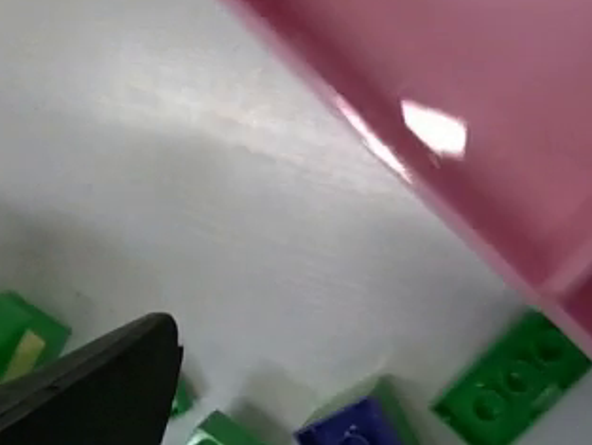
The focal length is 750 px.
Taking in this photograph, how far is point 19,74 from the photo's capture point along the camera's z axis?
31.2 centimetres

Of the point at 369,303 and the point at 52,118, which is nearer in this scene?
the point at 369,303

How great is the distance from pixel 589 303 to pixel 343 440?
10.1cm

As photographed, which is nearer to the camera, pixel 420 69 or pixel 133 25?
pixel 420 69

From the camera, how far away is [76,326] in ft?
1.032

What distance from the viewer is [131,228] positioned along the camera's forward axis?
30.5cm

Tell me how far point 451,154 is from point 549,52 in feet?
0.166

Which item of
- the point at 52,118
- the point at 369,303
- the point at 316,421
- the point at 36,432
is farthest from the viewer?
the point at 52,118

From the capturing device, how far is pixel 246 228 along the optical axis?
293 millimetres

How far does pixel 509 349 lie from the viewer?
0.857 feet

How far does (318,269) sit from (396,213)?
3.7cm

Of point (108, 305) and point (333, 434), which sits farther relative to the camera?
point (108, 305)

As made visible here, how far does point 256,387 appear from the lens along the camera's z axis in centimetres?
29.7

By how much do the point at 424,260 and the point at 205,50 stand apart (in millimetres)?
115

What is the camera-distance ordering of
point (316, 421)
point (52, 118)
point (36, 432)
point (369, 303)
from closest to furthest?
1. point (36, 432)
2. point (316, 421)
3. point (369, 303)
4. point (52, 118)

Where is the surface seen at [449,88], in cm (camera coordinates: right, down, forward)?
(5.6, -4.9, 26.6)

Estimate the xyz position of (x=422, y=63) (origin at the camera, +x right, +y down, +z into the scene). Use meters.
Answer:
(0.046, -0.058, 0.268)

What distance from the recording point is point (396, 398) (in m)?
0.282

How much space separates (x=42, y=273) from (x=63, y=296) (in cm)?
1.2

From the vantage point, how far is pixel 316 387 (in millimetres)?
290

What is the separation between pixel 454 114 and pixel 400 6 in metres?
0.044

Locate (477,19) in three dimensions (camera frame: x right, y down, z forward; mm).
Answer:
(65, -73, 261)

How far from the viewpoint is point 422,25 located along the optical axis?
0.267 m
